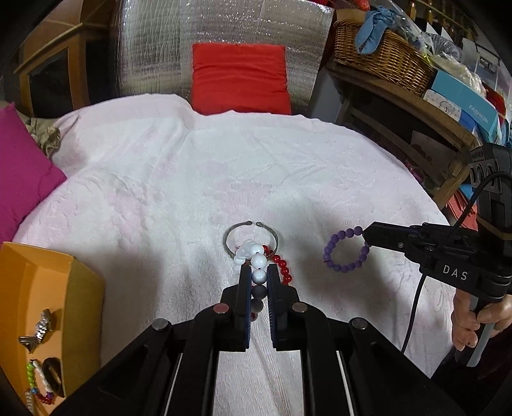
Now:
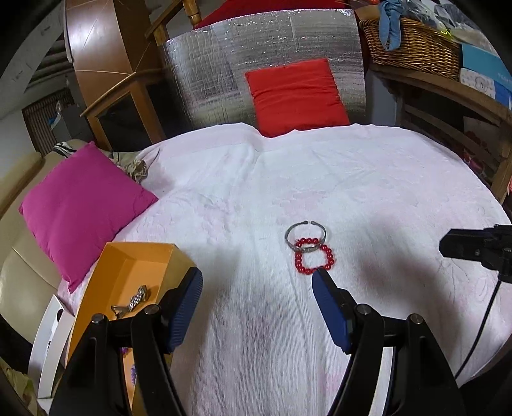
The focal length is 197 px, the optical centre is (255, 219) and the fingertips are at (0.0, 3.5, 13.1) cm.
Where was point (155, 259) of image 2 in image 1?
[56, 268]
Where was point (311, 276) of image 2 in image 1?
[266, 299]
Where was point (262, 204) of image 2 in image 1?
[191, 194]
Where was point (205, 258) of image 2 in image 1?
[117, 268]
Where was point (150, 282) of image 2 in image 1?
[54, 304]
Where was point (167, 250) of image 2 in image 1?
[66, 261]
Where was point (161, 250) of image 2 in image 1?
[59, 259]
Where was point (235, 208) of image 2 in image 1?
[155, 197]
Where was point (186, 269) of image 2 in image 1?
[92, 287]
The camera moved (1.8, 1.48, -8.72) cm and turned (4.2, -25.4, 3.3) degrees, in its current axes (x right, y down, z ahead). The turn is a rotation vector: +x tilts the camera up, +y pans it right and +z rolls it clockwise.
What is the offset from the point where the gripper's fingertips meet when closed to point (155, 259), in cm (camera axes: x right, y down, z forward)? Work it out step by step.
Match in image 1: (56, 268)
Lens distortion: too large to triangulate
Estimated depth ≈ 31.1 cm
Right of the camera ≈ -17.7 cm
Down from the camera ≈ 7.0 cm
From the fingertips = (right, down, depth) − fingertips = (-17.7, 7.0, 31.1) − (0.0, 3.5, 13.1) = (-17.7, 3.5, 18.0) cm
Between the fingers? no
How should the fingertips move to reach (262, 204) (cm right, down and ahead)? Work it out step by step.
Match in image 1: (191, 194)
Lens distortion: too large to triangulate
Estimated depth ≈ 37.7 cm
Right of the camera = (x − centre x) × depth ÷ focal length = (262 − 255) × 37.7 ÷ 197 = 1.3 cm
Down from the camera = (y − centre y) × depth ÷ focal length = (204 − 219) × 37.7 ÷ 197 = -2.9 cm
From the fingertips = (right, down, depth) − fingertips = (1.3, -2.9, 37.7) − (0.0, 3.5, 13.1) = (1.3, -6.4, 24.6) cm
Between the fingers? no
